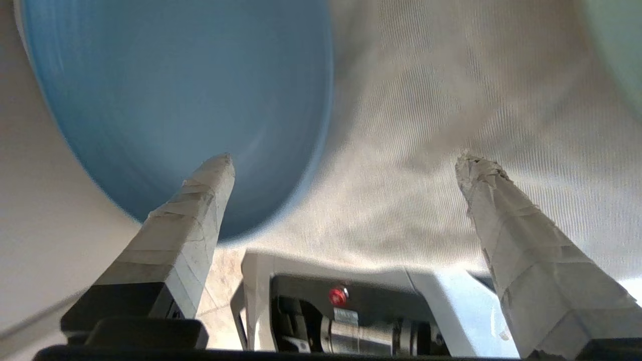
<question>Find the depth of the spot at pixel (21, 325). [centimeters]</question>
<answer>21 centimeters</answer>
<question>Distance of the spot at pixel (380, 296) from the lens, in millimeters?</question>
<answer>450 millimeters</answer>
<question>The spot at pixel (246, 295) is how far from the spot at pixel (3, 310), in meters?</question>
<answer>0.42 meters</answer>
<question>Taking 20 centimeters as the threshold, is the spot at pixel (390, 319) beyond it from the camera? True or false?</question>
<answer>True</answer>
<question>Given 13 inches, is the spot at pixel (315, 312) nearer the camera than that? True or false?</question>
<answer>False</answer>
